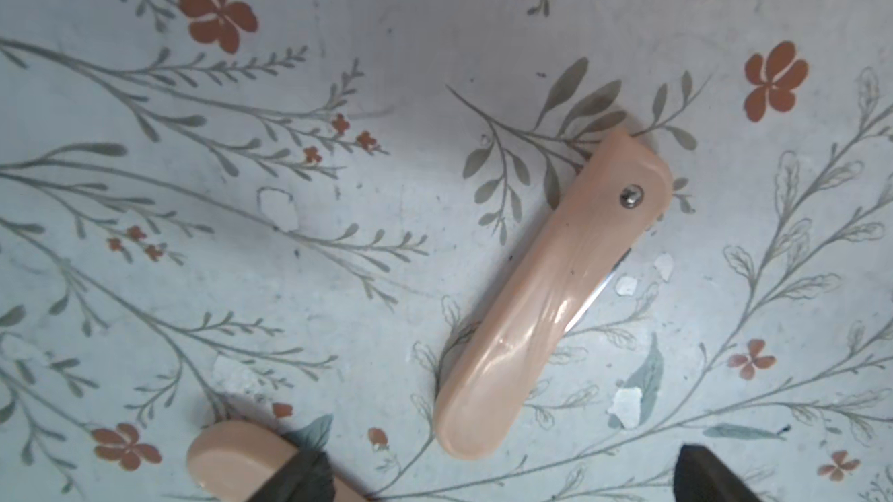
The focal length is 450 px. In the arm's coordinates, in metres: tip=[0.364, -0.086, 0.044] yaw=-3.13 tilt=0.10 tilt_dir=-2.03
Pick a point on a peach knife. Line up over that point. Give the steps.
Peach knife: pixel (549, 297)
Going straight down, the gripper lands at: (509, 366)
Offset right in the picture ≈ 0.011 m
Offset up in the picture ≈ 0.020 m
Picture right, in the arm's axes = (cos(yaw), sin(yaw)) = (cos(-3.13), sin(-3.13)) = (-1.000, -0.012)
Picture up, in the arm's axes = (-sin(yaw), cos(yaw)) = (0.012, -1.000)
Move = offset right × picture right + offset up × picture up = 0.011 × (-1.000, -0.012) + 0.020 × (0.012, -1.000) = (-0.011, -0.020) m
Target = tip + move = (0.364, -0.086) + (-0.011, -0.020) = (0.353, -0.106) m
Length of the move = √((-0.011)² + (-0.020)²) = 0.023 m
Lined up before the move (within 0.02 m)? 0.023 ≥ 0.02, so no
